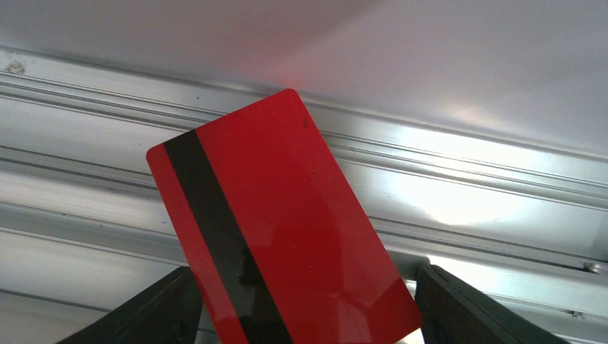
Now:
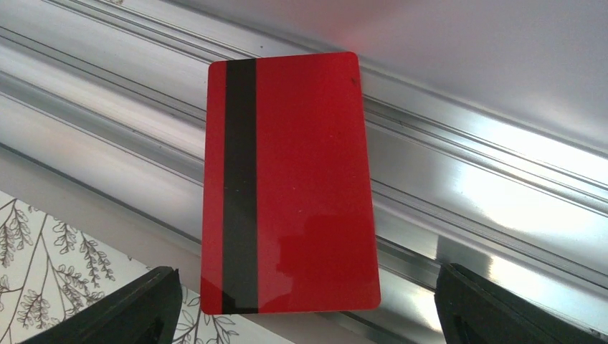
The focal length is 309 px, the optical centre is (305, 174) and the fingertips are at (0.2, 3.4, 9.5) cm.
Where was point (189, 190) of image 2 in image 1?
[144, 268]
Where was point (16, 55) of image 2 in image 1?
out of view
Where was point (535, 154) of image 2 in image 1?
[458, 152]
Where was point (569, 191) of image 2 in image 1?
[495, 180]
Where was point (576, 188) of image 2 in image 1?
[500, 176]
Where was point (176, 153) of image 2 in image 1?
[122, 229]
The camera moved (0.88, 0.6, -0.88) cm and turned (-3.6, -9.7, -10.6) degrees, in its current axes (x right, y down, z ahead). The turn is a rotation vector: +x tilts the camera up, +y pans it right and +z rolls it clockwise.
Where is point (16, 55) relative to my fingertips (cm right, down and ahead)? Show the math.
Match in image 1: out of view, so can't triangulate
Estimated depth ≈ 12.0 cm
Right of the camera = (x - centre x) * depth / focal length = (16 - 305) * 12.0 / 309 = -11.2 cm
Down from the camera = (y - centre y) * depth / focal length = (55 - 174) * 12.0 / 309 = -4.6 cm
Offset = (right, down, depth) - fingertips = (-11.2, -4.6, 12.0) - (0.2, 3.4, 9.5) = (-11.4, -8.0, 2.5) cm
Is that point where the fingertips would close? no
